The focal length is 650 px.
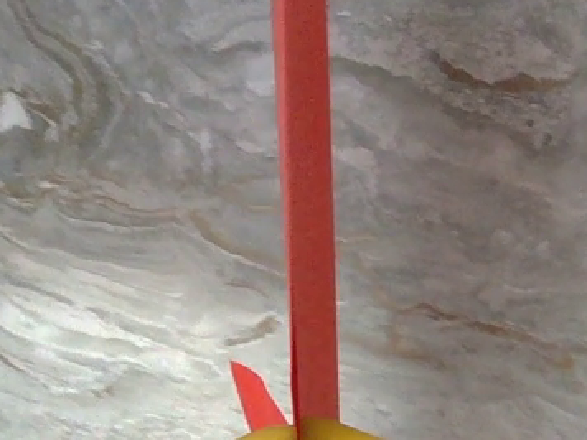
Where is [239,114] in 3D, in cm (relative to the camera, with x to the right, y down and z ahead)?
(-1.9, -3.8, 22.9)

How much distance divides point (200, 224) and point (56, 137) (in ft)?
0.265

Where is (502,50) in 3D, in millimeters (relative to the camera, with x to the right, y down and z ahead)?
(61, -49, 186)

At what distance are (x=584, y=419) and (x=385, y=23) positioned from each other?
13.2 cm

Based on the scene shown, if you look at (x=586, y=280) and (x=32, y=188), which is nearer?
(x=586, y=280)

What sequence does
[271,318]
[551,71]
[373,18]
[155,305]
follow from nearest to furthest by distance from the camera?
[551,71]
[373,18]
[271,318]
[155,305]

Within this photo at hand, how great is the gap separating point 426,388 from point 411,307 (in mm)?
26

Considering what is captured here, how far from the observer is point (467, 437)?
200 mm

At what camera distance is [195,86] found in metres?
0.236

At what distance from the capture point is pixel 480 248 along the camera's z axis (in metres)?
0.193

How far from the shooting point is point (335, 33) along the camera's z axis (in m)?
0.209

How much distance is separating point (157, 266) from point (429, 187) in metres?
0.112

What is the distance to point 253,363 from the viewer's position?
0.235 meters

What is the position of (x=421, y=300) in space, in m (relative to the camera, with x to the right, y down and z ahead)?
(0.040, 0.025, 0.203)

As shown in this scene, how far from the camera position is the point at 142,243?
0.834 feet

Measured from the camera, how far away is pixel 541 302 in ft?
0.613

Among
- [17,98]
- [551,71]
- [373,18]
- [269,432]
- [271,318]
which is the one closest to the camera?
[269,432]

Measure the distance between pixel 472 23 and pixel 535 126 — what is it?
0.036m

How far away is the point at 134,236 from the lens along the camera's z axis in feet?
0.839

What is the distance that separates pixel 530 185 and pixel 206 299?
0.122m

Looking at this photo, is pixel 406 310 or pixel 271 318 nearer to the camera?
pixel 406 310

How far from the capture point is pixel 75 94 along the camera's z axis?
0.265 meters

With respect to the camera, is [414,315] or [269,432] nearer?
[269,432]
